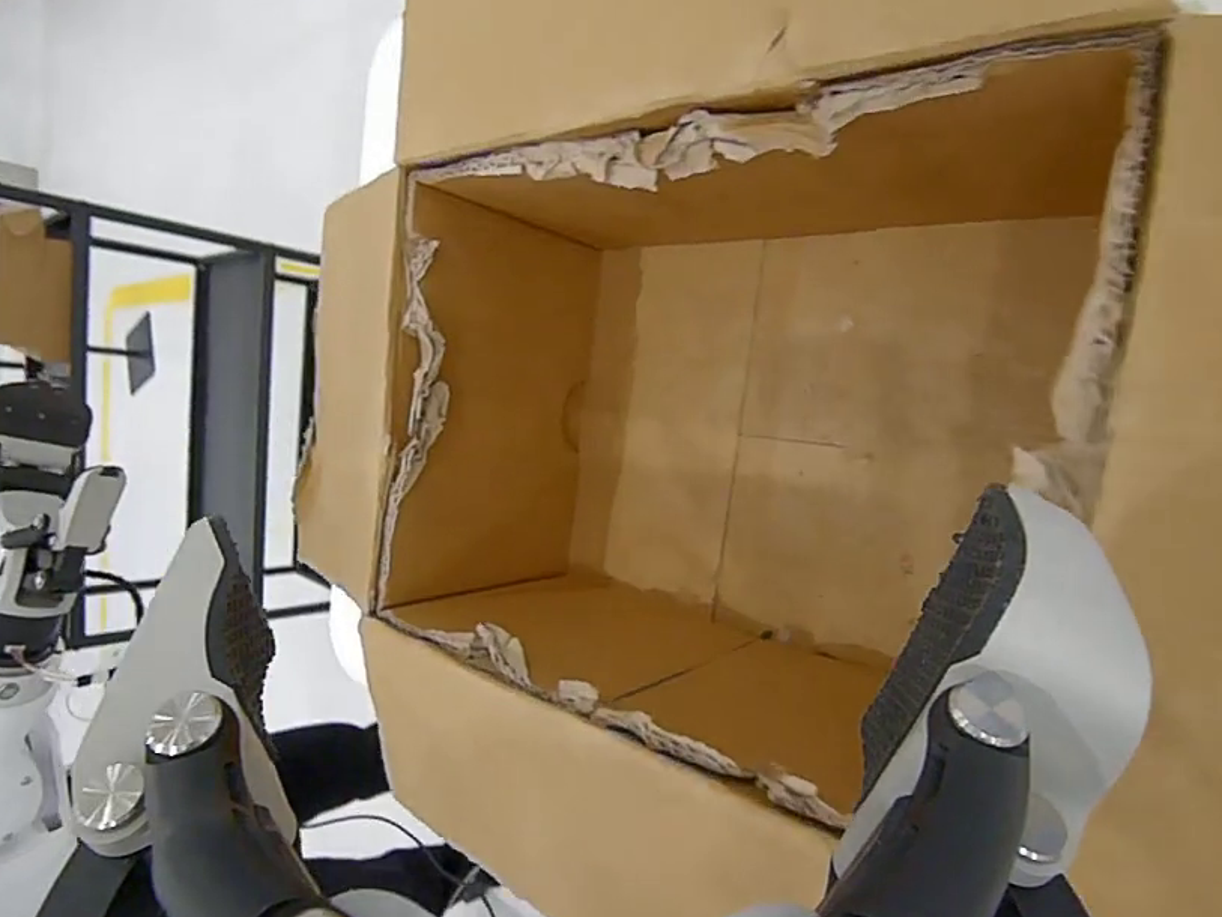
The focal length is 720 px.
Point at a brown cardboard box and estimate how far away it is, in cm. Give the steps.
Location: (17, 283)
Endpoints: (16, 206), (16, 349)
Apparent span = 349 - 206 = 143 px
Real span: about 22.0 cm
Depth = focal length * real span / apparent span = 720 * 22.0 / 143 = 110.8 cm
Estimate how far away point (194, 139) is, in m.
2.319
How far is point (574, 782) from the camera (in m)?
0.294
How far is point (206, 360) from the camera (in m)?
1.458
